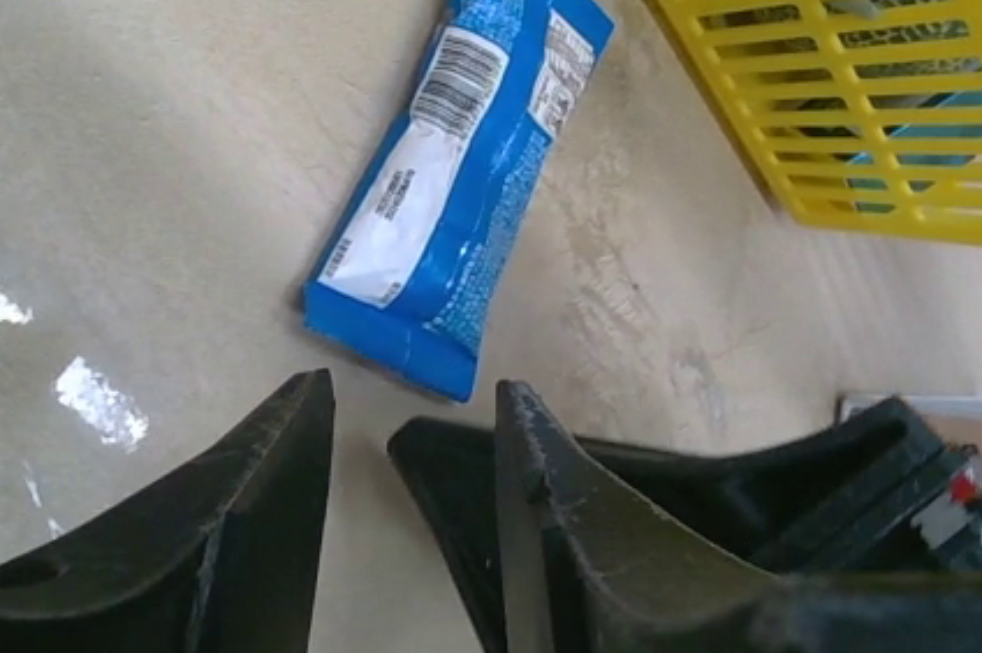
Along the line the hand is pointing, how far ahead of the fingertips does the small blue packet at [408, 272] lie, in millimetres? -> 82
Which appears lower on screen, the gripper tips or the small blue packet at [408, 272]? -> The gripper tips.
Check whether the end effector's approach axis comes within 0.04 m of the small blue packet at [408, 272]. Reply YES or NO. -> NO.
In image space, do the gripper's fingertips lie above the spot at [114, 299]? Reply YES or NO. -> NO.
